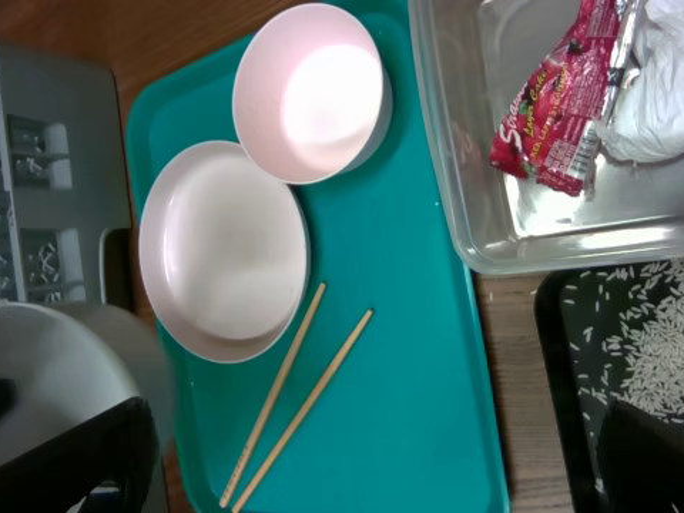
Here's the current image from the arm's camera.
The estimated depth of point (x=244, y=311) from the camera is 408 millimetres.
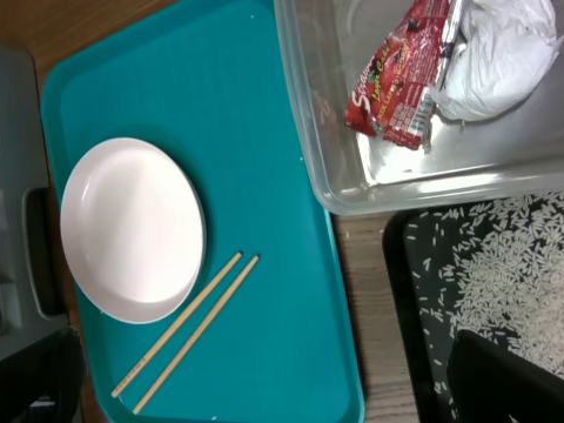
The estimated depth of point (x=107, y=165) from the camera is 401 millimetres.
